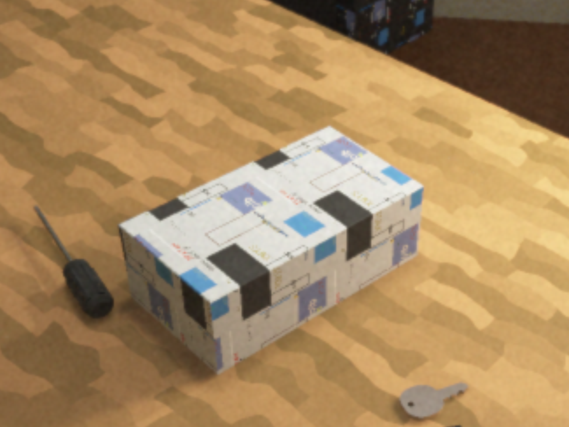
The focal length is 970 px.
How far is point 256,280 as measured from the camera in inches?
23.50

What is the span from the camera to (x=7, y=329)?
0.655 meters

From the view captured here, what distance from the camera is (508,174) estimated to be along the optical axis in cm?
78.4

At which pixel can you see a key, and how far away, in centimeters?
[428,399], 59.0 centimeters

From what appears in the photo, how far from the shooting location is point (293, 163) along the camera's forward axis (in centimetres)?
68.9

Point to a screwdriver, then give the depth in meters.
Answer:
[83,279], 0.664 meters

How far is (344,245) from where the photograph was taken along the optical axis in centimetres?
63.9

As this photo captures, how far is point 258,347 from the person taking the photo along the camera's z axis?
0.630m

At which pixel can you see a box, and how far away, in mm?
[270, 245], 618 mm

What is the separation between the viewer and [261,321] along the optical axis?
619mm
